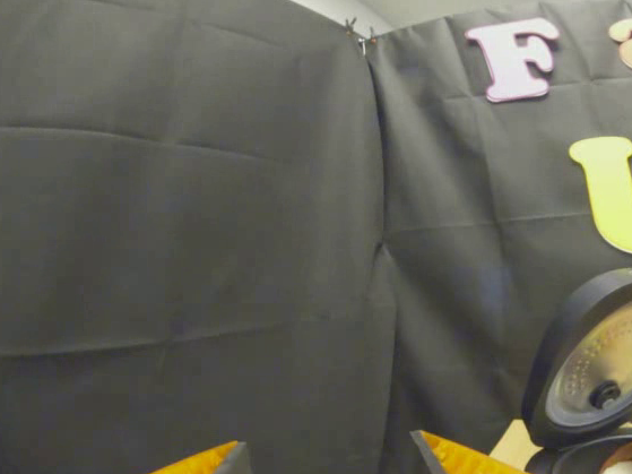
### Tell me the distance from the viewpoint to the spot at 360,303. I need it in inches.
35.0 inches.

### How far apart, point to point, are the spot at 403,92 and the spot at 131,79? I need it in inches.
32.9 inches.

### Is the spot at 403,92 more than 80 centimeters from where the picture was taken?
Yes.

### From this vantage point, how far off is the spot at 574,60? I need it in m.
0.712 meters.

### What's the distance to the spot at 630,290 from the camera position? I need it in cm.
26.5 centimeters.

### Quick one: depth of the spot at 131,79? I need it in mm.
609 millimeters.

